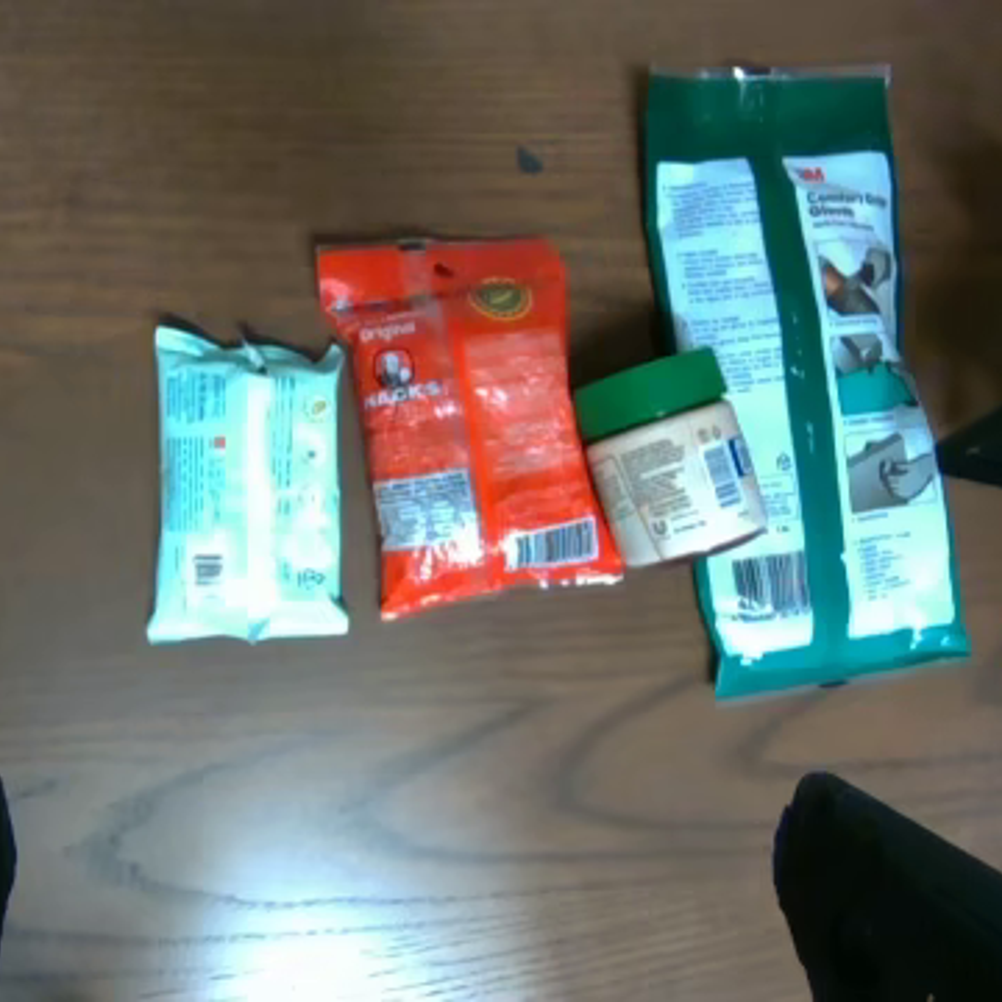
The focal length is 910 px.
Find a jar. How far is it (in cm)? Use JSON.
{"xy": [674, 482], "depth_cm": 37.3}
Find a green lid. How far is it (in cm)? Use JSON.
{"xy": [674, 385], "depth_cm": 37.4}
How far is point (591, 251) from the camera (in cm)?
43.9
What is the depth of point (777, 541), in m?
0.433
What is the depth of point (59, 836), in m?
0.387
